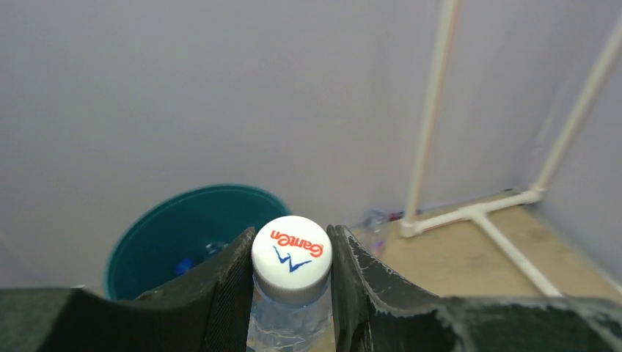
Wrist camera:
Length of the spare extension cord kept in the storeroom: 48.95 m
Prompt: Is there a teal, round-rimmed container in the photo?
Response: Yes, there is.

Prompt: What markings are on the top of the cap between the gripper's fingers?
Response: Red lettering and a blue mark

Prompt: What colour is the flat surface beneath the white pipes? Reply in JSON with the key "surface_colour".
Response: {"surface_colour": "tan"}

Prompt: The white cap located at (291,259) vs pixel (438,137): is the first one farther from the camera?
Response: nope

Prompt: What is the depth value of pixel (315,127), in metres? Leave out the unit.
Response: 0.625

Prompt: Which of pixel (526,100) and pixel (70,59) is at the front, depth-wise?
Response: pixel (70,59)

Prompt: Could you tell me how far apart pixel (315,127) and the white cap located at (291,259) really are, in metres? Leave out the unit.
Response: 0.531

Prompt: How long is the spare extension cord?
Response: 48.95 m

